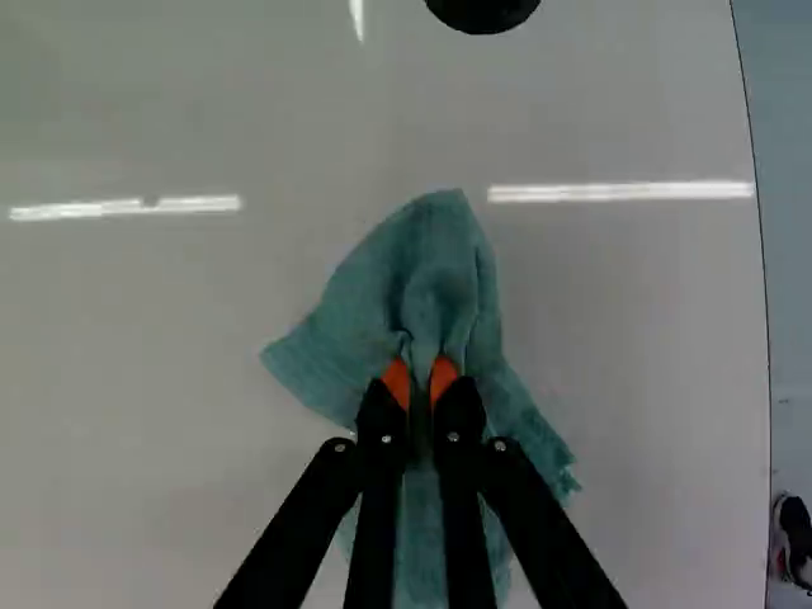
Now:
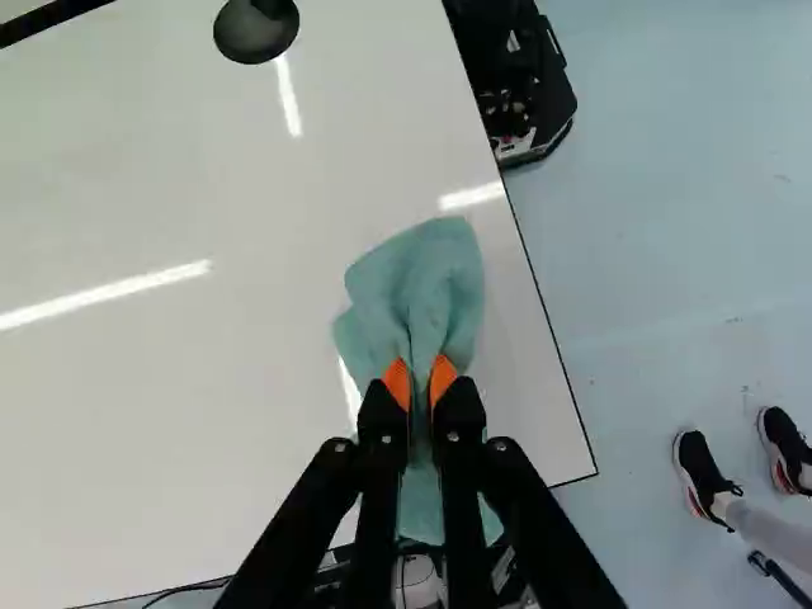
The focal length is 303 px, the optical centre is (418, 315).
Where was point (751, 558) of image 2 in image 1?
out of view
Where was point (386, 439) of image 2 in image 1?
on the gripper
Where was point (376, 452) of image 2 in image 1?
on the gripper
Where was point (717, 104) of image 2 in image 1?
out of view
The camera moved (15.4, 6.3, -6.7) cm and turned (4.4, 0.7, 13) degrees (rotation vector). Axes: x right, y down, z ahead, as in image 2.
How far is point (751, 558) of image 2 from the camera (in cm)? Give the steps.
In image 1: out of view, so can't triangulate
Depth by eye ~ 96.9 cm
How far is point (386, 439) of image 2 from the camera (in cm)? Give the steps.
In image 1: it moves with the camera, so can't triangulate
Depth by eye ~ 12.4 cm
